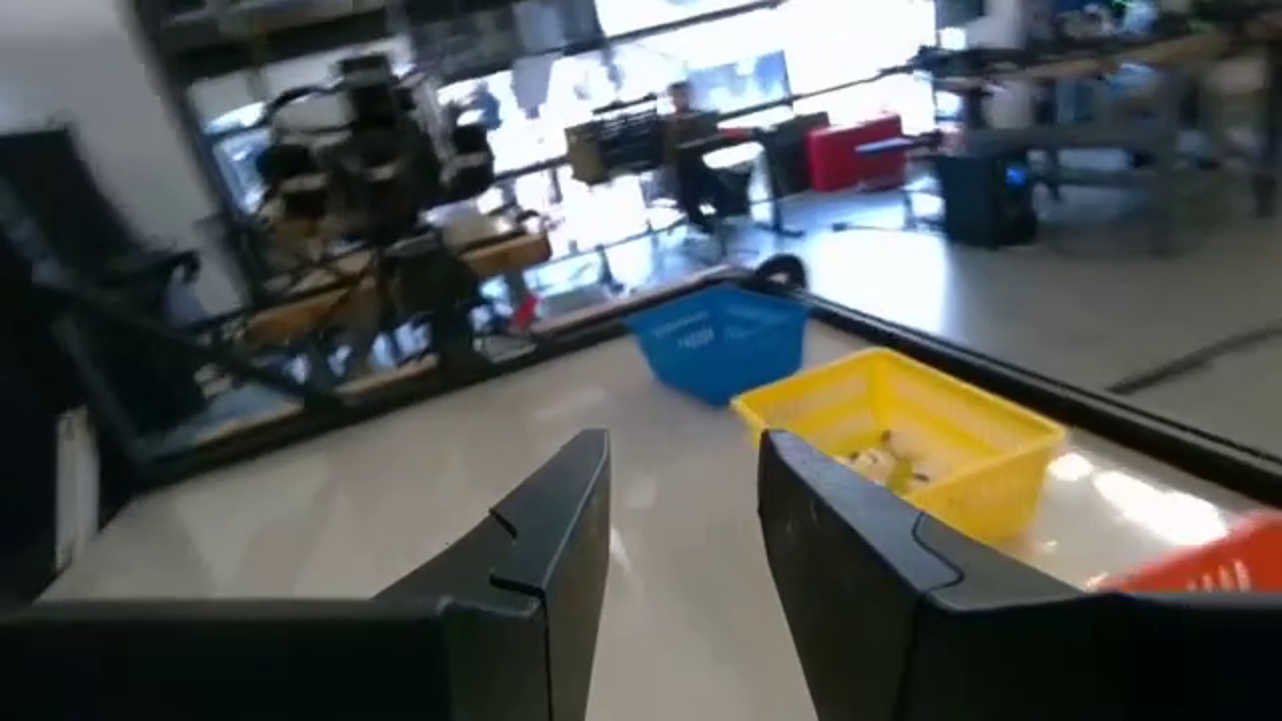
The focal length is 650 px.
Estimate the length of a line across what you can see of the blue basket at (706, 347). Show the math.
Actual size: about 15.3 cm
Opposite edges: (651, 369), (806, 313)
Size in pixels = sqrt((806 - 651)^2 + (369 - 313)^2) = 165 px
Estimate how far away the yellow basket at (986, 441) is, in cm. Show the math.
Actual size: about 15.7 cm
Opposite edges: (786, 380), (1040, 490)
Size in pixels = sqrt((1040 - 786)^2 + (490 - 380)^2) = 277 px
Distance from the camera = focal length * actual size / size in pixels = 650 * 15.7 / 277 = 36.8 cm
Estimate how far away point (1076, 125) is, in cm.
267.0
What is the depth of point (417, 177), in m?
0.56
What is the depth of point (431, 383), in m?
0.75
